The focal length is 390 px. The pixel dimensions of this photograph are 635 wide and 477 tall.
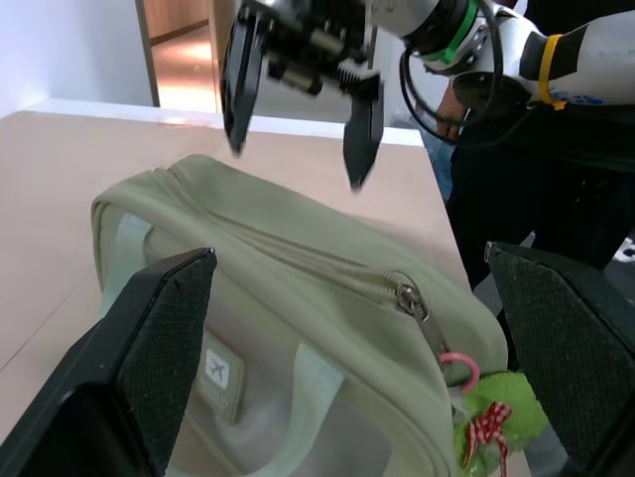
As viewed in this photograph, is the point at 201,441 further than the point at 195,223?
Yes

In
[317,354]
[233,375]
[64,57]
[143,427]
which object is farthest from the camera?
[64,57]

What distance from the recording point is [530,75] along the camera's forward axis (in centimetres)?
33.4

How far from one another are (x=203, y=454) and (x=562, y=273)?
25.1 cm

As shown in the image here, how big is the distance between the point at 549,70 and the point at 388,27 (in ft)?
0.467

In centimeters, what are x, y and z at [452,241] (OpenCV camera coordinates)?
(15.9, 0.3, 46.4)

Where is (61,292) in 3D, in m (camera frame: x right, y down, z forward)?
(-0.239, 0.050, 0.357)

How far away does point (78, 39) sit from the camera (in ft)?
2.834

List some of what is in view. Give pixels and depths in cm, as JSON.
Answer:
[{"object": "keychain", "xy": [496, 427], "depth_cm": 18.7}]

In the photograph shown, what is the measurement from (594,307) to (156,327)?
0.245 feet

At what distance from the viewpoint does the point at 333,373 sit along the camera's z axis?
158mm

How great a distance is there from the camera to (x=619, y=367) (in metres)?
0.062

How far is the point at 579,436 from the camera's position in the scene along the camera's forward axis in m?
0.067

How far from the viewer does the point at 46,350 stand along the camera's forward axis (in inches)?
12.08

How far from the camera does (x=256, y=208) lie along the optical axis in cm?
23.1

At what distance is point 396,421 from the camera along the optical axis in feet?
0.485

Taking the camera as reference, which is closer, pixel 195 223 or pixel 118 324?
pixel 118 324

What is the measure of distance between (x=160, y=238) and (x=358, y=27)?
174 mm
